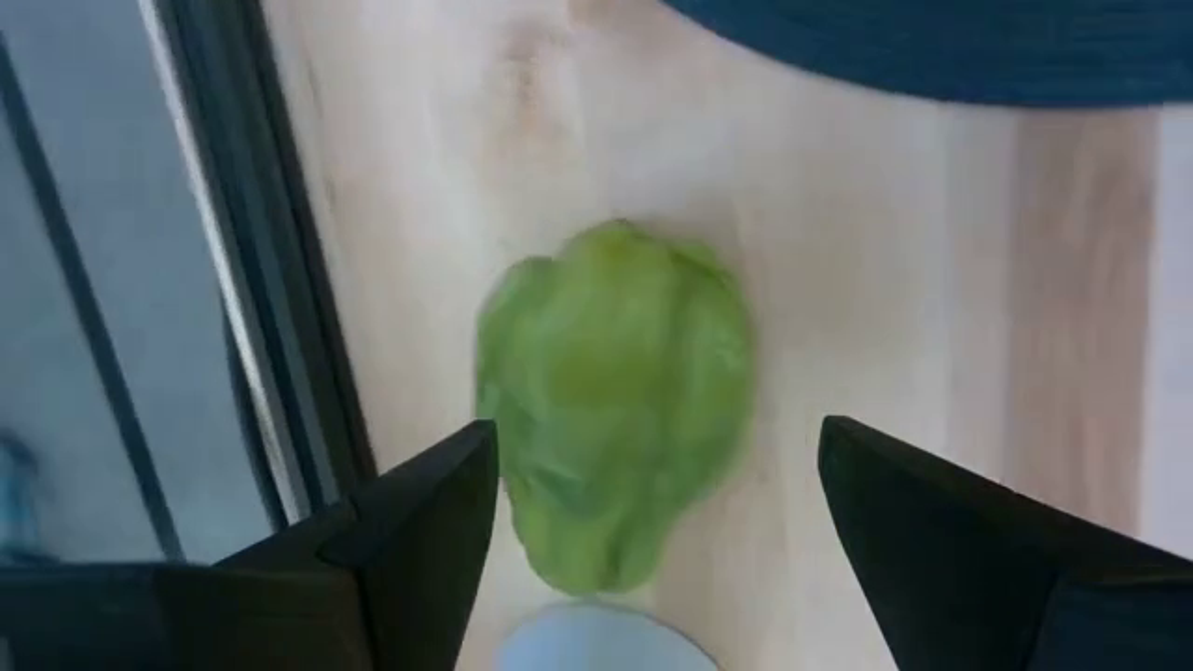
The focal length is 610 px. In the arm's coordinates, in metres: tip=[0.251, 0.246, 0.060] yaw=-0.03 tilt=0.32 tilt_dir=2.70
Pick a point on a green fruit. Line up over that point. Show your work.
Green fruit: pixel (616, 403)
Spot straight below the gripper: (677, 414)
Offset right in the image ≈ -0.012 m
Offset up in the image ≈ 0.003 m
Image right, in the arm's axes = (cos(yaw), sin(yaw)) = (cos(-0.03), sin(-0.03)) = (1.000, -0.030)
Image up, in the arm's axes = (-sin(yaw), cos(yaw)) = (0.030, 1.000)
Move = offset right × image right + offset up × image up = -0.012 × (1.000, -0.030) + 0.003 × (0.030, 1.000) = (-0.012, 0.003) m
Target = tip + move = (0.251, 0.246) + (-0.012, 0.003) = (0.239, 0.249) m
Length of the move = √((-0.012)² + 0.003²) = 0.012 m
Lined up to begin with (within 0.02 m)? 0.012 < 0.02, so yes
